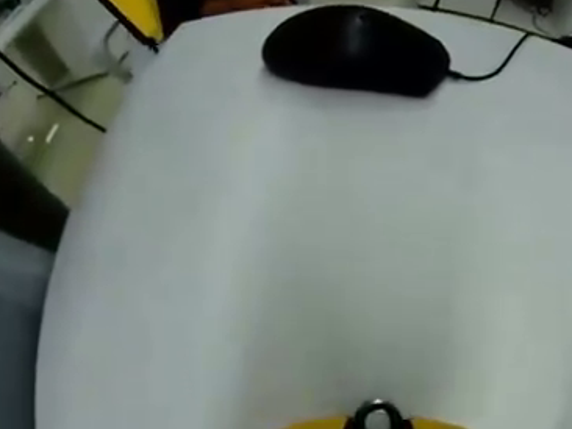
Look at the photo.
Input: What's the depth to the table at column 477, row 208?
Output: Looks like 13.1 centimetres.
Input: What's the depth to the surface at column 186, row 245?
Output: Looks like 15.5 centimetres.
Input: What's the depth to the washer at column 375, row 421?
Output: Looks like 10.2 centimetres.
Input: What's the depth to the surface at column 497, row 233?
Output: Looks like 12.4 centimetres.
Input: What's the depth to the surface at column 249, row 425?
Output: Looks like 11.4 centimetres.
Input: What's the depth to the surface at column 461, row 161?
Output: Looks like 14.3 centimetres.
